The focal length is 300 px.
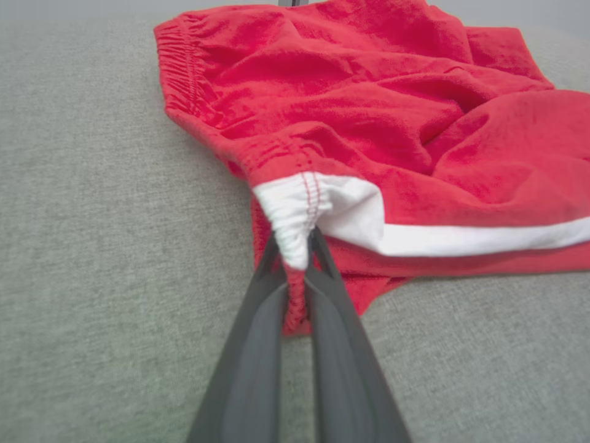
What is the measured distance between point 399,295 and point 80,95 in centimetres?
20.0

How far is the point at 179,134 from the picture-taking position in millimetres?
156

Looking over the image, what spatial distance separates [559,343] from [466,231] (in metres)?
0.063

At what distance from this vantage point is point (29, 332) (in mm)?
98

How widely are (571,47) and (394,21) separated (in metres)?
0.331

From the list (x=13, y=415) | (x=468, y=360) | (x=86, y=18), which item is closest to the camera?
(x=13, y=415)

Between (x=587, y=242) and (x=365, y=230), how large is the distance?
119mm

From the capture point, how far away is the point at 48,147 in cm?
14.2

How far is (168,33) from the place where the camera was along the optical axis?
0.164 meters

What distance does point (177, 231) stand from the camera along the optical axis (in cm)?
12.3

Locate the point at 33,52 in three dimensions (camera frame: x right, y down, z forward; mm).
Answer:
(-181, -117, 201)

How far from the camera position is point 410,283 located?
124 mm

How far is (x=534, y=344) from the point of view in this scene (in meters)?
0.115

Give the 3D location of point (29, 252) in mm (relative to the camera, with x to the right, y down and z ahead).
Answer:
(-99, 12, 112)

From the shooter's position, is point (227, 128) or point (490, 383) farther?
point (227, 128)

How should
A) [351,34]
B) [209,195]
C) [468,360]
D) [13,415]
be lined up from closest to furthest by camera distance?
[13,415], [468,360], [209,195], [351,34]

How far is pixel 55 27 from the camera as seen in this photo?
0.233 meters

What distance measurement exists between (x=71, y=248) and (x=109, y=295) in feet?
0.084

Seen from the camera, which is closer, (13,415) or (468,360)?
(13,415)

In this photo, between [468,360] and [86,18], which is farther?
[86,18]

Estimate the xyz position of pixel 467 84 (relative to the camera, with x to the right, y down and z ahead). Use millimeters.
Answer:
(92, -73, 154)

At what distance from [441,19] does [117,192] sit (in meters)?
0.236

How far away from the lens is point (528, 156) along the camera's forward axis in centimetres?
14.1
